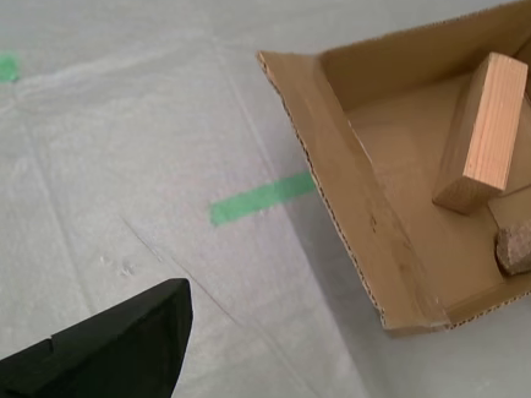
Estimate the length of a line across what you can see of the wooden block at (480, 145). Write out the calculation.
Real size ≈ 14.0 cm
Endpoints: (463, 213), (503, 55)
Size in the image = √((503 - 463)² + (213 - 55)²) = 163 px
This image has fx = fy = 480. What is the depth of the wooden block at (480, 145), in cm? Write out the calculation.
Distance from the camera = focal length × real size / size in the image = 480 × 14.0 / 163 = 41.2 cm
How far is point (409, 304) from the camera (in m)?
0.257
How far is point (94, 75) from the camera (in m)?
0.415
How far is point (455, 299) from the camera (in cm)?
40.6
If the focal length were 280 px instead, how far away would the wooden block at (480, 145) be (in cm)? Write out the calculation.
Distance from the camera = focal length × real size / size in the image = 280 × 14.0 / 163 = 24.0 cm
